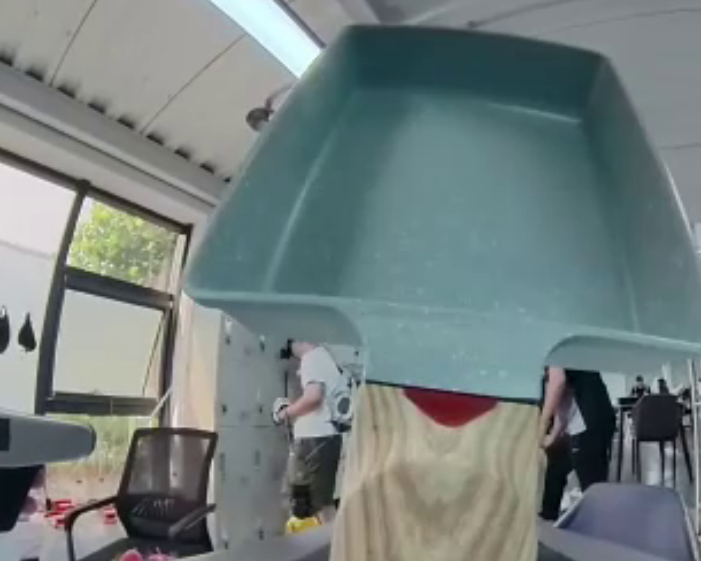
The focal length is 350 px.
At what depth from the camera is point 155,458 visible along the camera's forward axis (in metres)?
1.484

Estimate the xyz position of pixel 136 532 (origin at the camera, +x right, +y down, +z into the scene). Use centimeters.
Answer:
(-106.1, 107.6, 130.0)

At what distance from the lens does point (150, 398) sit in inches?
100.56

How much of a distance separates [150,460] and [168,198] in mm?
1952

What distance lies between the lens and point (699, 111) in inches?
60.28

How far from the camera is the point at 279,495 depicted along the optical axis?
2257 mm

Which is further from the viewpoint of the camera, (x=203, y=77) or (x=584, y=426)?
(x=203, y=77)

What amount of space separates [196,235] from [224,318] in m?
1.022

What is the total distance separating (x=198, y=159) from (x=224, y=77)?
2.816ft

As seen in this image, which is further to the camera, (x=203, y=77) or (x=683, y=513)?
(x=203, y=77)

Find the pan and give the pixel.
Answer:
(447, 210)

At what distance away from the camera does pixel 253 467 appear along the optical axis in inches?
85.90

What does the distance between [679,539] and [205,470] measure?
68.85 inches

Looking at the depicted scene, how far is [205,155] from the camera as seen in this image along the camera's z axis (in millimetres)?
2682

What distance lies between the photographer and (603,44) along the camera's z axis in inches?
56.51

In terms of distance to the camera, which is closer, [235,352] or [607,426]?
[607,426]

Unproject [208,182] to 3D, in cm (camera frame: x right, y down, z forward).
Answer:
(-114.4, -79.0, 285.1)

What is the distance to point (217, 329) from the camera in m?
2.313
